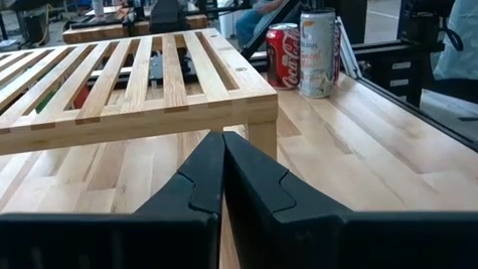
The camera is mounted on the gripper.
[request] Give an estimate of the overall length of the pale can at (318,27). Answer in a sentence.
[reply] The actual length of the pale can at (318,27) is close to 6.2 inches.
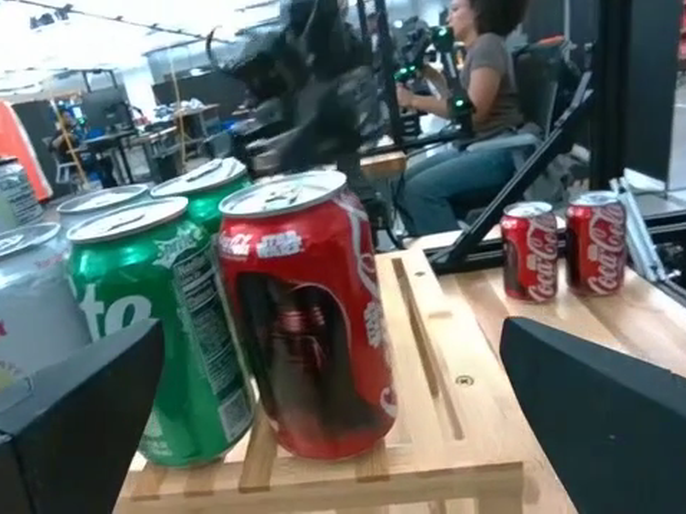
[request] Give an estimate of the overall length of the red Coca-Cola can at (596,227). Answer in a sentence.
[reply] The actual length of the red Coca-Cola can at (596,227) is close to 5.1 inches.
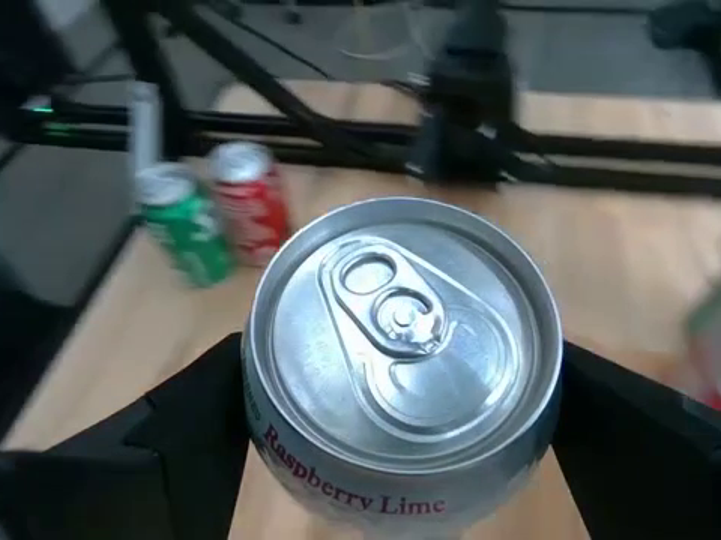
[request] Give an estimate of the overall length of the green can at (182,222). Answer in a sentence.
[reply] The actual length of the green can at (182,222) is close to 5.2 inches.
